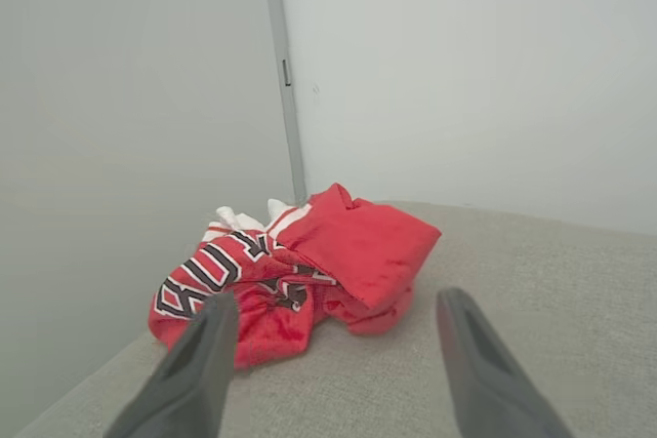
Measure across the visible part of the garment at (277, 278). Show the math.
Physical size ≈ 19.6 cm
Edges: (150, 305), (433, 246)
Size in pixels = √((433 − 150)² + (305 − 246)²) = 289 px
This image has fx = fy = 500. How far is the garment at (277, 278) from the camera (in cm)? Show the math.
Depth = focal length × physical size ÷ size in pixels = 500 × 19.6 ÷ 289 = 33.9 cm
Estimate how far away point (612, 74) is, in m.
0.559
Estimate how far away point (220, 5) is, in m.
0.622
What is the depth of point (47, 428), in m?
0.312
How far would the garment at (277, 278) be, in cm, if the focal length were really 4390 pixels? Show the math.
Depth = focal length × physical size ÷ size in pixels = 4390 × 19.6 ÷ 289 = 297.7 cm
